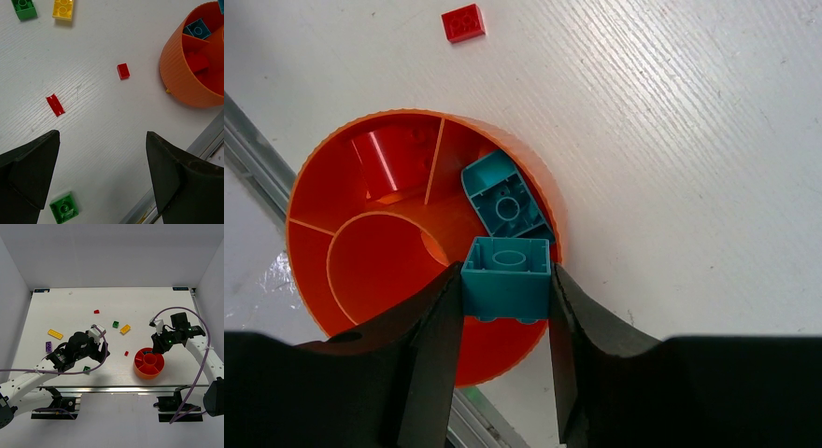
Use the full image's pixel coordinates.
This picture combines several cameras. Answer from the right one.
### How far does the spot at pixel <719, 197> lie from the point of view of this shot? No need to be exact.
Roughly 24 centimeters from the viewpoint.

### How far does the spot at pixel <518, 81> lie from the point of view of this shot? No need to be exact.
Roughly 24 centimeters from the viewpoint.

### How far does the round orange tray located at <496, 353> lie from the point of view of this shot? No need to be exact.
Roughly 21 centimeters from the viewpoint.

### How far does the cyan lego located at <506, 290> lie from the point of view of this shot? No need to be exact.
Roughly 13 centimeters from the viewpoint.

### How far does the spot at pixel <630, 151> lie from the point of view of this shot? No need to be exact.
Roughly 24 centimeters from the viewpoint.

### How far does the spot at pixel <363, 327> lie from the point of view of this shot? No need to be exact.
Roughly 8 centimeters from the viewpoint.

